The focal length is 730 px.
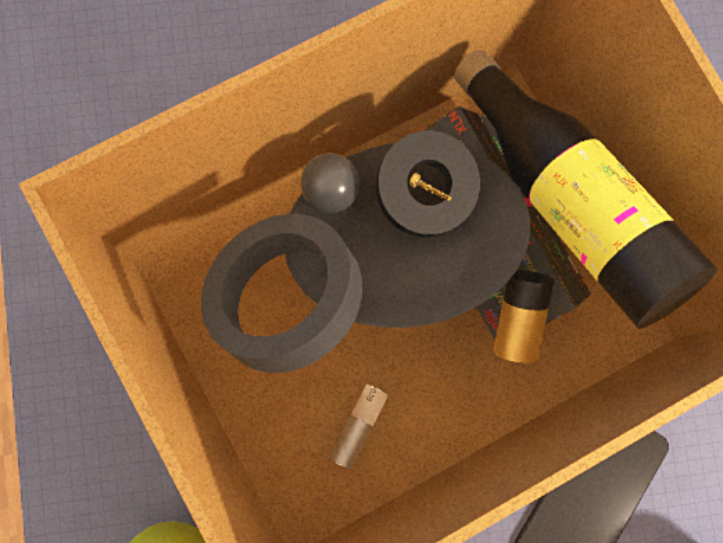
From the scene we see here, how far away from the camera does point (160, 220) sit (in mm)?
579

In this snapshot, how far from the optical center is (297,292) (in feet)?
2.107

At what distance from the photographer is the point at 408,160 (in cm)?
51.5

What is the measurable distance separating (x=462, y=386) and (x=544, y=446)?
143 mm

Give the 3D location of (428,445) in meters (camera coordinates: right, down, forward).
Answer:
(0.057, 0.150, 0.623)

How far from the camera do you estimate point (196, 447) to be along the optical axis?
0.470 m

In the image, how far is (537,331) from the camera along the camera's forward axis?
0.526 metres

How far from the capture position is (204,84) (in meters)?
0.676

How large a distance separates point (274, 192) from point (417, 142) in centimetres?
18.4

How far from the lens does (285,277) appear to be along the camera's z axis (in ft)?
2.114

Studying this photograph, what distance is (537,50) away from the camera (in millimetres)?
638

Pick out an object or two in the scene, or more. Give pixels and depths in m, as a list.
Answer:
- phone (590,514): 0.613 m
- ball (329,182): 0.517 m

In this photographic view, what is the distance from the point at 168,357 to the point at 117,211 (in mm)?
113

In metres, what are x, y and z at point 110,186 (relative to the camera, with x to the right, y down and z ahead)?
(-0.161, -0.054, 0.477)
